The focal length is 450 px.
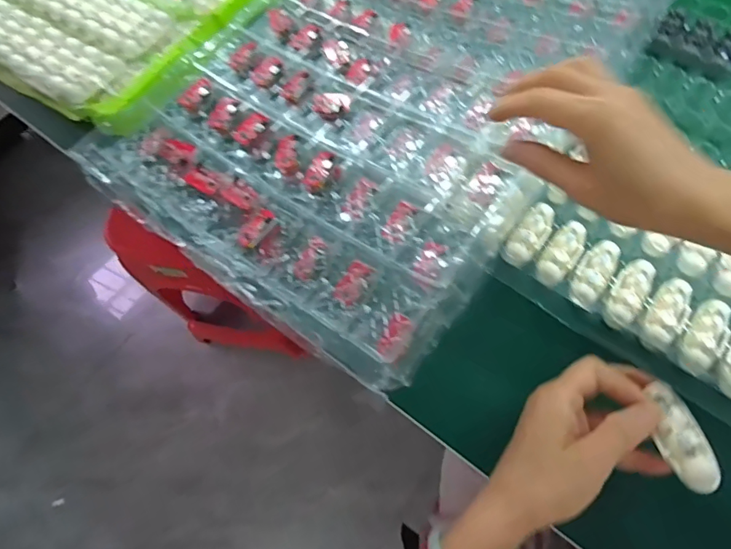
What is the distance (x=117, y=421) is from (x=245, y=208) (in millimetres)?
1111

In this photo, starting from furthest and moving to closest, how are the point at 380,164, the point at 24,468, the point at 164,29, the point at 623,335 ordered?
the point at 24,468 > the point at 164,29 > the point at 380,164 > the point at 623,335

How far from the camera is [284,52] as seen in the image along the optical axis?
47.4 centimetres

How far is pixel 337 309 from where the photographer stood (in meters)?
0.361

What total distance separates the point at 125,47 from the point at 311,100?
21.3cm

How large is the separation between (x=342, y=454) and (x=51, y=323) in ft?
2.945

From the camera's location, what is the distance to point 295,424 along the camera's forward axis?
1.180 m

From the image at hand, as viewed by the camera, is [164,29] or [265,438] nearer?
[164,29]

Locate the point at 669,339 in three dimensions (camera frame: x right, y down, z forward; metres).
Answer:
(0.235, 0.050, 0.330)

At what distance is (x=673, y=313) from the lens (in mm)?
336

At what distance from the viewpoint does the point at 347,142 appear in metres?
0.415

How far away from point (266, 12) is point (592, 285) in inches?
17.74

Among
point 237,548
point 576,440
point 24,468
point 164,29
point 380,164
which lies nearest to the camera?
point 576,440

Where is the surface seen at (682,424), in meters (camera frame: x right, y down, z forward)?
(0.191, 0.090, 0.260)

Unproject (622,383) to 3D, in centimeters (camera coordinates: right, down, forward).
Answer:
(16.5, 6.9, 27.8)

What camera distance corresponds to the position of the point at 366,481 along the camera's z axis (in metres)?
1.155

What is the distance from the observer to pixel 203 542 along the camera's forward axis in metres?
1.074

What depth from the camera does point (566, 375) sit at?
28.9cm

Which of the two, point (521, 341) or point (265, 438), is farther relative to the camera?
point (265, 438)

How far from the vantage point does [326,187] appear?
0.402 meters

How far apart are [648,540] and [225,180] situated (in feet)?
1.539

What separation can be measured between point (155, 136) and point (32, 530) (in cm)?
110.0

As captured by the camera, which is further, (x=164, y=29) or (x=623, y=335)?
(x=164, y=29)
